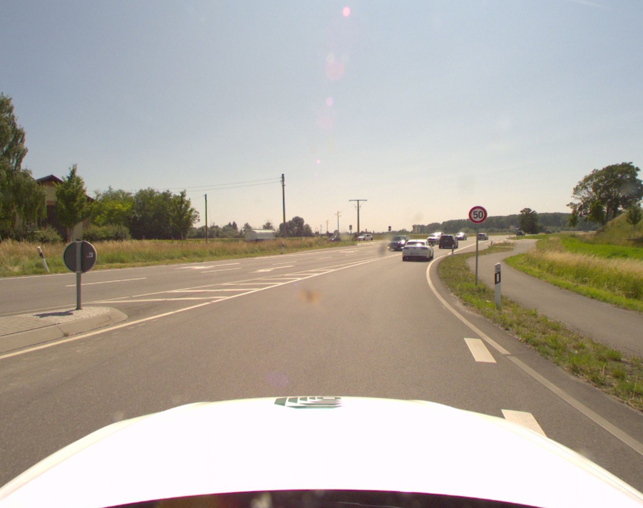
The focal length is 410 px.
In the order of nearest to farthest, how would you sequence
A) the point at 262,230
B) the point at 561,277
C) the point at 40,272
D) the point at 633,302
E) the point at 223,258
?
the point at 633,302
the point at 40,272
the point at 561,277
the point at 223,258
the point at 262,230

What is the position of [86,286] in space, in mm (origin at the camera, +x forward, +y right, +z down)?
(11932, -7075, 973)

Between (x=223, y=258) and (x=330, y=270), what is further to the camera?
(x=223, y=258)

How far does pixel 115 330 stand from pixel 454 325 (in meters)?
5.91

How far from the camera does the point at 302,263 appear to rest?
24.2m

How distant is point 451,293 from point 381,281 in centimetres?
324

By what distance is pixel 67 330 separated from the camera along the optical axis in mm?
6311

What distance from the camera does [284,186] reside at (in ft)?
189

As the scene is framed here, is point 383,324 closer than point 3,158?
Yes

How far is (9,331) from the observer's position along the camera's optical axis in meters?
5.70

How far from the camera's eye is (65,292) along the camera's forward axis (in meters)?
10.7

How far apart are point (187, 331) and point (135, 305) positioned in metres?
2.97

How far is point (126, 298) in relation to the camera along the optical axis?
9.87 m

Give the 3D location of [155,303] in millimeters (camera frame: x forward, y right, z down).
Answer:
(9146, -3810, 1115)

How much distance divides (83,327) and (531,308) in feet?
31.8

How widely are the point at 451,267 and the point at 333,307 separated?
15.2 m

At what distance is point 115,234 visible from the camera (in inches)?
1801

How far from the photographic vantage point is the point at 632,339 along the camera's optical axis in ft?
24.7

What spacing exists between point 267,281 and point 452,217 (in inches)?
264

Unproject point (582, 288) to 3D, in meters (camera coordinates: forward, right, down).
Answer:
(14.35, 8.80, 1.16)

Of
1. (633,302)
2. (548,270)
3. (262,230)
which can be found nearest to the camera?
(633,302)

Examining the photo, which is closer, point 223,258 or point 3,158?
point 223,258

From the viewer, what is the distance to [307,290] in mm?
12147
